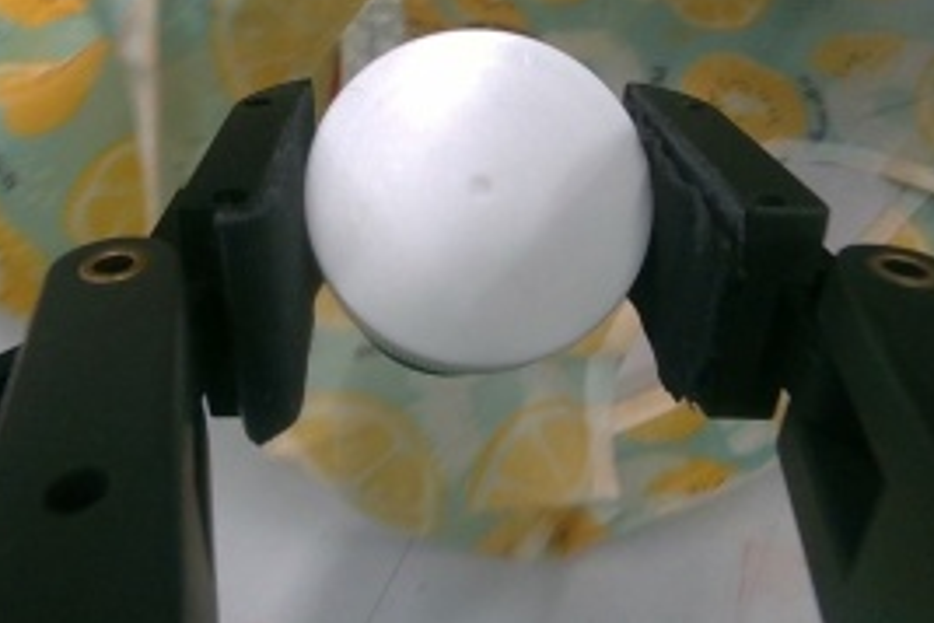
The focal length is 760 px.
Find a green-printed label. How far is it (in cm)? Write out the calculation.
Position in the image: (477, 222)
Endpoints: (315, 254), (640, 145)
Size in the image = √((640 - 315)² + (254 - 145)²) = 343 px
Physical size ≈ 3.8 cm
Depth = focal length × physical size / size in the image = 760 × 3.8 / 343 = 8.4 cm
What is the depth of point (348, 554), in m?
0.208
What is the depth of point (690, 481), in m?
0.225
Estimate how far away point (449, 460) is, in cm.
18.0
